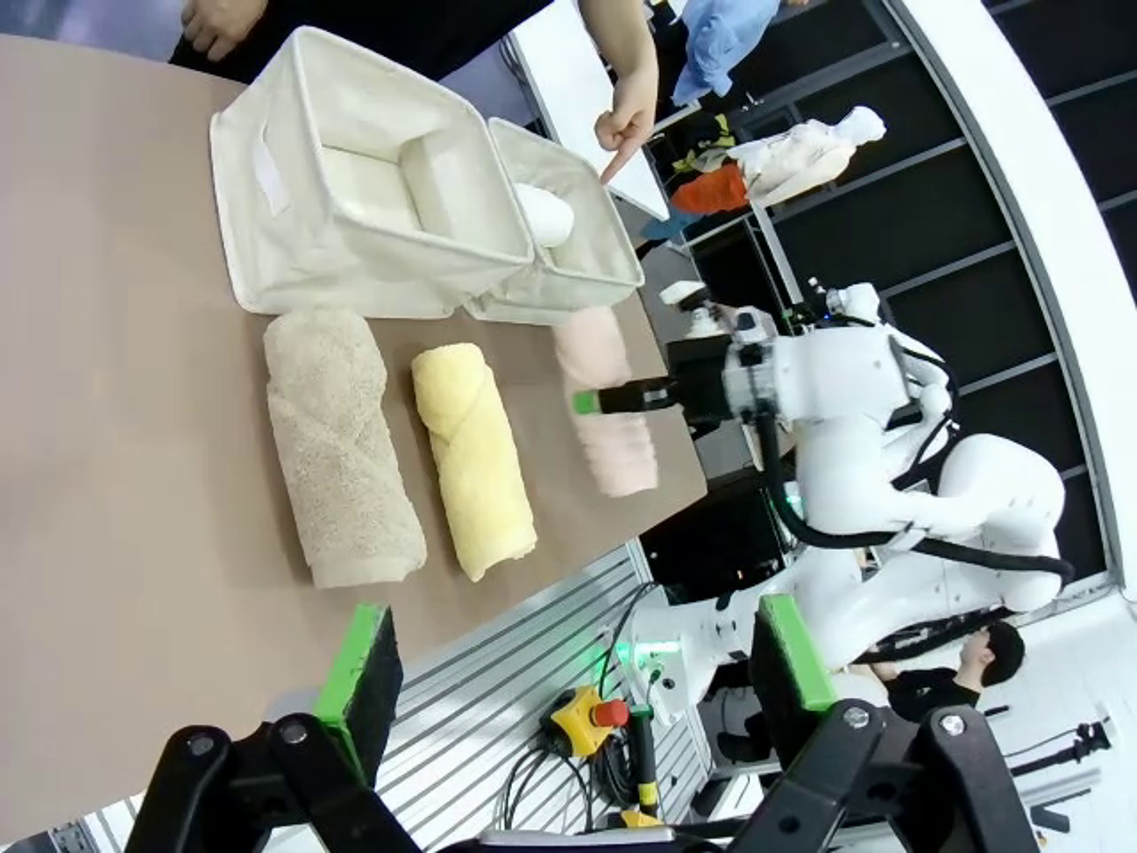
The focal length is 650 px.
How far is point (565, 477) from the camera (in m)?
0.805
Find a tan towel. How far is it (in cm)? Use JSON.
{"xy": [357, 523], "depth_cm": 42.2}
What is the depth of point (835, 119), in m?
3.979
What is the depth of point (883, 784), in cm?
8.9
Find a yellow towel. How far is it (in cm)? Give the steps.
Pixel: (455, 391)
Endpoints: (445, 348), (502, 561)
Apparent size = sqrt((502 - 445)^2 + (561 - 348)^2) = 220 px
Physical size: about 20.4 cm
Depth = focal length * physical size / apparent size = 650 * 20.4 / 220 = 60.3 cm
